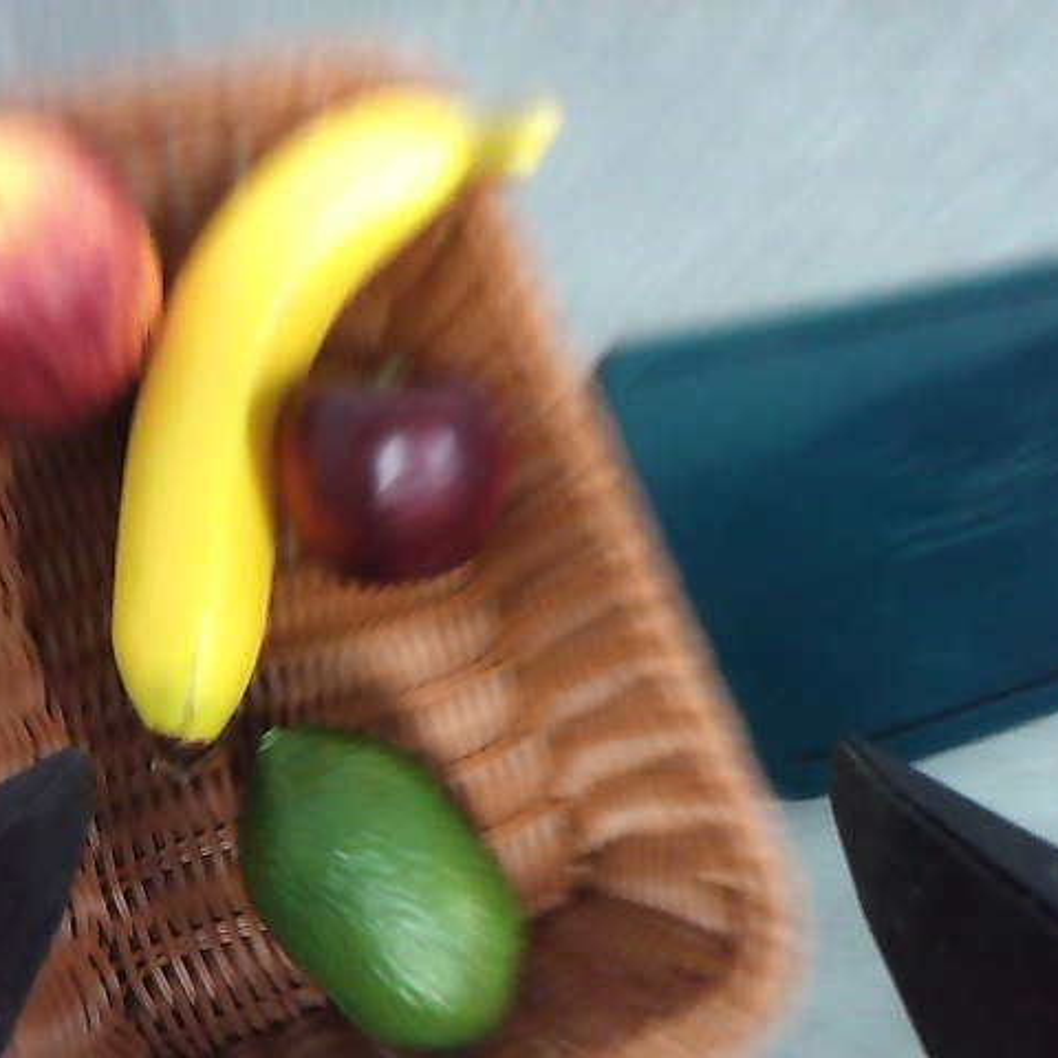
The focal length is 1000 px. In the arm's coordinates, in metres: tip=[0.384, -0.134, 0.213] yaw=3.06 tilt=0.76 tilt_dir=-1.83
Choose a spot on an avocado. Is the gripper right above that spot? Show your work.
Avocado: at (378, 884)
Spot straight below the gripper: (386, 854)
Gap right in the image ≈ -0.002 m
Gap up in the image ≈ -0.007 m
Image right, in the arm's axes = (cos(yaw), sin(yaw)) = (cos(3.06), sin(3.06)) = (-0.997, 0.082)
Image up, in the arm's axes = (-sin(yaw), cos(yaw)) = (-0.082, -0.997)
Move = gap right × image right + gap up × image up = -0.002 × (-0.997, 0.082) + (-0.007) × (-0.082, -0.997) = (0.003, 0.007) m
Target = tip + move = (0.384, -0.134) + (0.003, 0.007) = (0.387, -0.127) m
Length of the move = √(0.003² + 0.007²) = 0.008 m
Lined up (within 0.02 m)? 0.008 < 0.02, so yes
